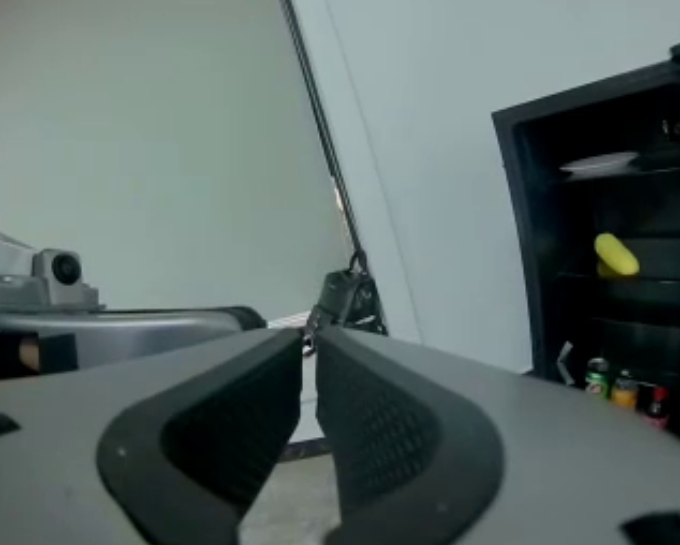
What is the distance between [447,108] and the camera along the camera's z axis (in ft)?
3.006

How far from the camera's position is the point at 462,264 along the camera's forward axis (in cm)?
108.6

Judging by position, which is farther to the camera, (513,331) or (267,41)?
(513,331)

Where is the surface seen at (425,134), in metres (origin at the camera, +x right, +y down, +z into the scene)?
(0.279, -0.422, 0.939)

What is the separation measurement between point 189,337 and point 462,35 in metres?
1.165

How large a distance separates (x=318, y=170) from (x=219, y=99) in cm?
47.9

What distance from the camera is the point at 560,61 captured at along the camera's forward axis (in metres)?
0.869

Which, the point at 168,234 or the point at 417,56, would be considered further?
the point at 168,234

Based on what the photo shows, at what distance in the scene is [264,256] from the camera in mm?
1275

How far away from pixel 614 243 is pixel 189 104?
1.402m

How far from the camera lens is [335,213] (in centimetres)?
123.9

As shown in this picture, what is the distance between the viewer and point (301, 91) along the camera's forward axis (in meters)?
1.077

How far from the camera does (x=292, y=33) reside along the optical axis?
3.273 ft

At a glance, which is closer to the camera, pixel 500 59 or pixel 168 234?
pixel 500 59

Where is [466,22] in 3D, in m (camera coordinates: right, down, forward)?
(0.447, -0.793, 0.825)

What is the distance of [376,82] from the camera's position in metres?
0.876

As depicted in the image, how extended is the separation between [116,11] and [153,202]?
0.859 metres

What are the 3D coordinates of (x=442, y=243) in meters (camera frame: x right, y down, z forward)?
(0.338, -0.085, 1.056)

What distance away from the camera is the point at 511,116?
532 mm

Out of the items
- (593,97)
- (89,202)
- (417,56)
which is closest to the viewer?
(593,97)

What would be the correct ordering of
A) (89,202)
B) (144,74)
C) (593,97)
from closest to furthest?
(593,97)
(144,74)
(89,202)

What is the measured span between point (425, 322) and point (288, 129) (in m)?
0.858

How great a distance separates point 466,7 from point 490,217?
2.381 ft
